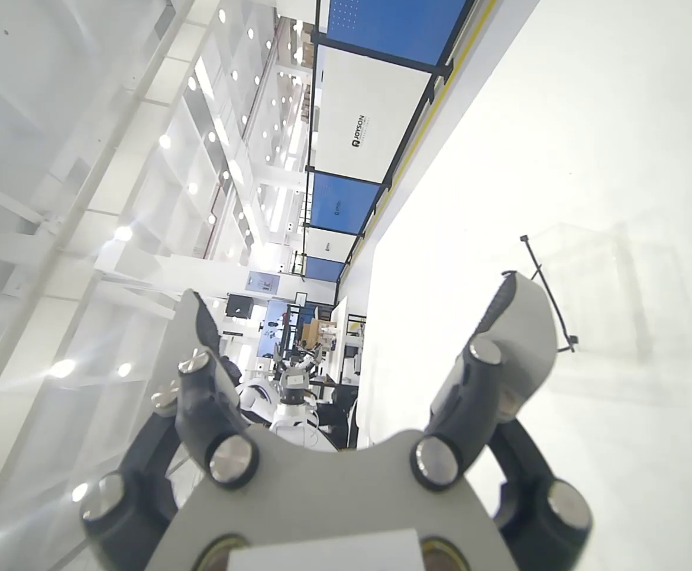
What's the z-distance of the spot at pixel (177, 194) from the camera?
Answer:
Somewhere near 461.0 cm.
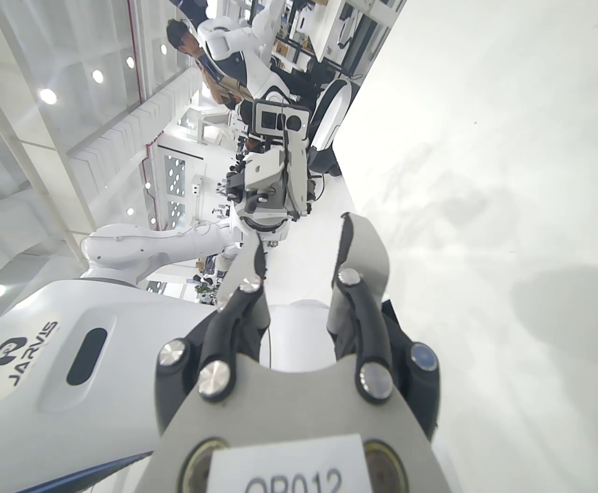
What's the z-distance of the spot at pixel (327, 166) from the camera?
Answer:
Somewhere near 177.5 cm.
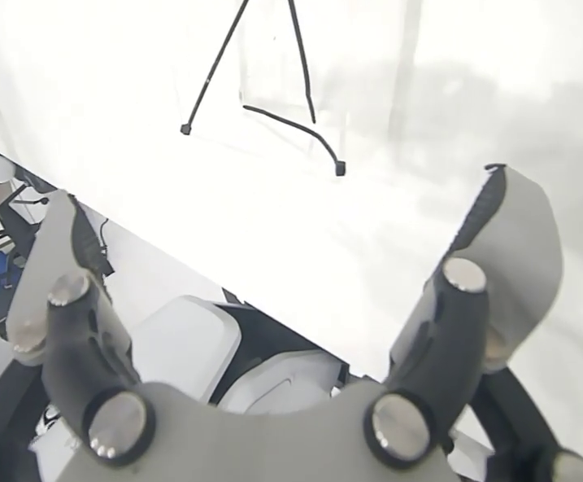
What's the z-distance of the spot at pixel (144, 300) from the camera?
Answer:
Somewhere near 277.3 cm.
